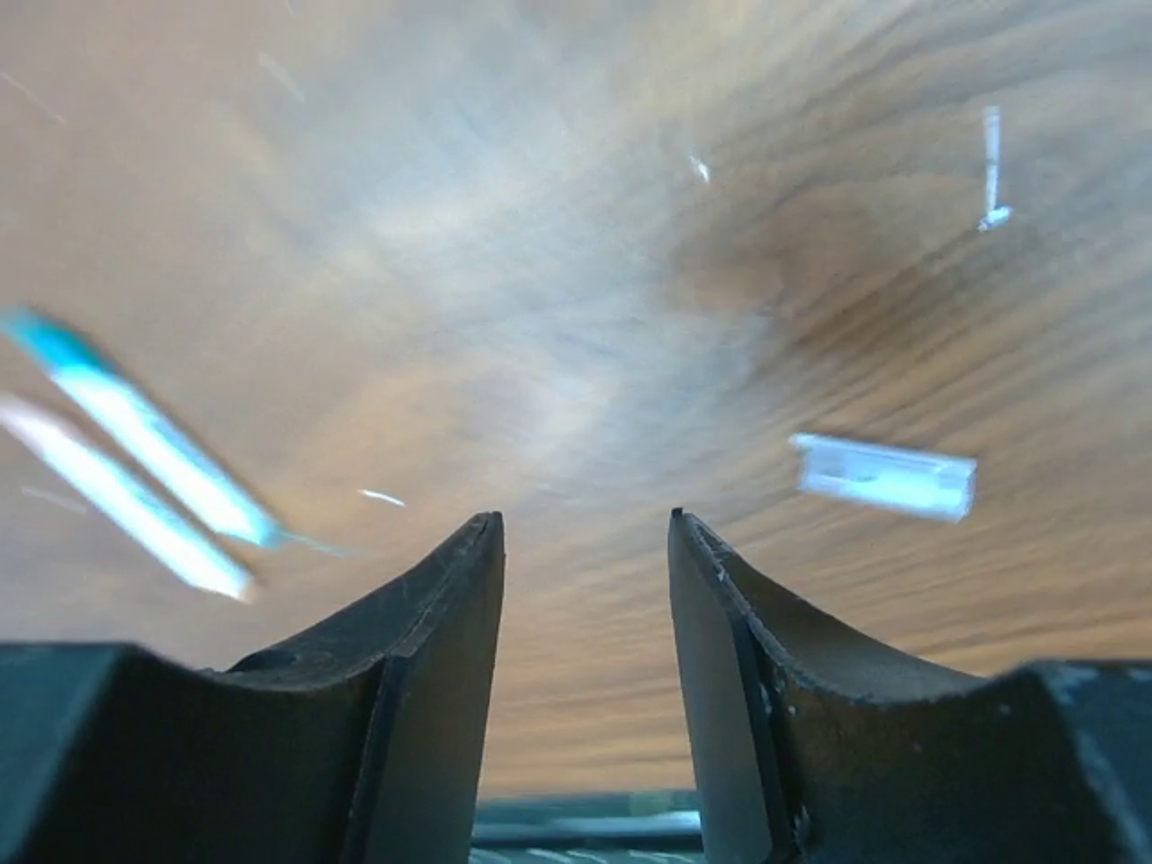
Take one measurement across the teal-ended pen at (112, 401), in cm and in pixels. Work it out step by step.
Physical span ≈ 14.9 cm
Edges: (16, 309), (265, 546)
Span in the image = √((265 − 16)² + (546 − 309)²) = 344 px
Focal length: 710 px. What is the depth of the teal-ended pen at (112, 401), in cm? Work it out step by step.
Depth = focal length × physical span ÷ span in the image = 710 × 14.9 ÷ 344 = 30.8 cm
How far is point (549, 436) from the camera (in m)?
0.226
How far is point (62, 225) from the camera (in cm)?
26.8
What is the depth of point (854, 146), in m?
0.156
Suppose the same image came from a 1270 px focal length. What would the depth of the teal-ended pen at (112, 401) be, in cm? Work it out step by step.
Depth = focal length × physical span ÷ span in the image = 1270 × 14.9 ÷ 344 = 55.0 cm
